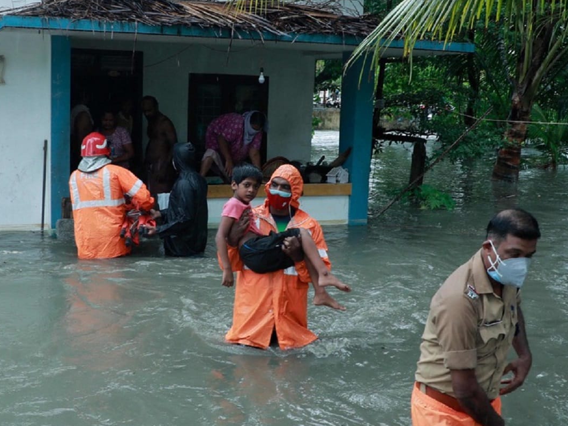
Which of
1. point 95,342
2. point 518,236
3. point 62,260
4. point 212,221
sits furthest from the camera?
point 212,221

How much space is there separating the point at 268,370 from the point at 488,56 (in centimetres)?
1215

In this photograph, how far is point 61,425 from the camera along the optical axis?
5.56m

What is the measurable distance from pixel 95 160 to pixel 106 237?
89 cm

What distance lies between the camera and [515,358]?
25.4ft

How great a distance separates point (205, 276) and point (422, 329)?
2703 mm

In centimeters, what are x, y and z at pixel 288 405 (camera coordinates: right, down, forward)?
(3, 128, 604)

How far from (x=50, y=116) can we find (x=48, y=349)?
16.8ft

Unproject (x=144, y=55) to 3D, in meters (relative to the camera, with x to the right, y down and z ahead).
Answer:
(-2.17, -2.46, 14.31)

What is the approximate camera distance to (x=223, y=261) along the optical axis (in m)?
6.75

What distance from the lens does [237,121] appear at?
12.7 m

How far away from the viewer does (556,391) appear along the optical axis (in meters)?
6.52

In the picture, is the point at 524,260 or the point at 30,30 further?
the point at 30,30

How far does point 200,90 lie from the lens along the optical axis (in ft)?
48.7

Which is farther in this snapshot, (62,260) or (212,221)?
(212,221)

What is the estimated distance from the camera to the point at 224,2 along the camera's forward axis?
1191 cm

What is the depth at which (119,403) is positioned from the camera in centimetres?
599

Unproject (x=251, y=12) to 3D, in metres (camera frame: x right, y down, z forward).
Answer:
(-0.40, -2.38, 10.98)

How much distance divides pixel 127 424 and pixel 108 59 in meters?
9.36

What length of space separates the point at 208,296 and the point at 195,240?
1873 millimetres

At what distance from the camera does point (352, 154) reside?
1340 centimetres

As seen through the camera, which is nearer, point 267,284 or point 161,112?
point 267,284

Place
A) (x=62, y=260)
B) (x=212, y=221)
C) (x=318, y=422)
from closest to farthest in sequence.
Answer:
(x=318, y=422)
(x=62, y=260)
(x=212, y=221)
